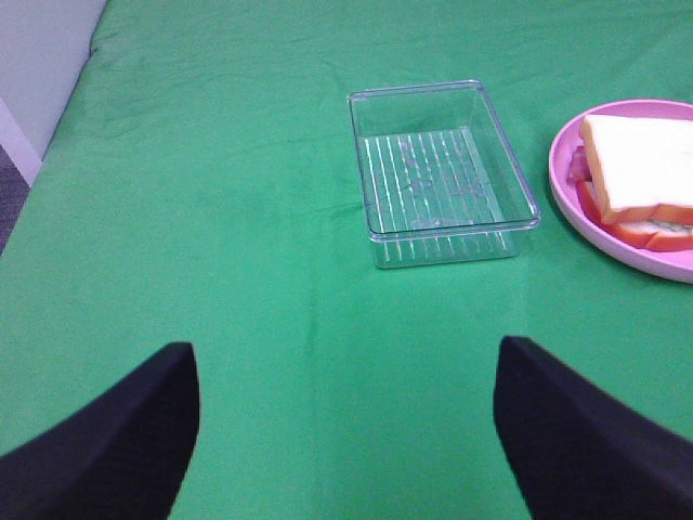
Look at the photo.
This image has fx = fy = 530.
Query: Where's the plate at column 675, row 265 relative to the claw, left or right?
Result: right
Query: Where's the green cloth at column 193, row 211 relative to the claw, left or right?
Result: left
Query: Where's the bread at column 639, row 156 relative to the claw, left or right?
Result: right
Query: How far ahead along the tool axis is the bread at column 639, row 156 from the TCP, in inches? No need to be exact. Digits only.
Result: 13
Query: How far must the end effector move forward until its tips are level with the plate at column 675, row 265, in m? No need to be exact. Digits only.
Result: 0.26
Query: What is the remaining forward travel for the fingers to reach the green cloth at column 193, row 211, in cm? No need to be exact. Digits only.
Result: 37
